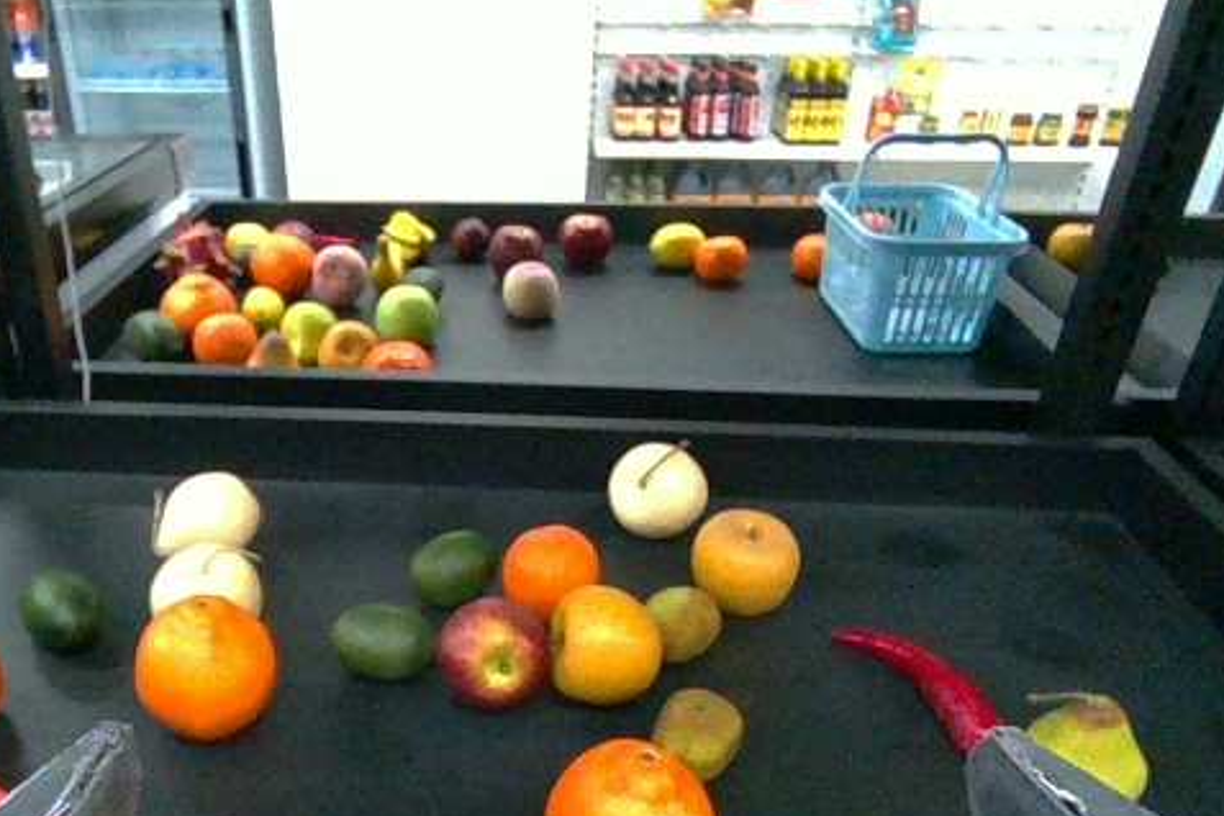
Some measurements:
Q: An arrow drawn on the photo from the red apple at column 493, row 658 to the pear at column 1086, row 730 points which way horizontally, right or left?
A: Right.
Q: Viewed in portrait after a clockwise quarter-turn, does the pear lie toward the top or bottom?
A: Bottom.
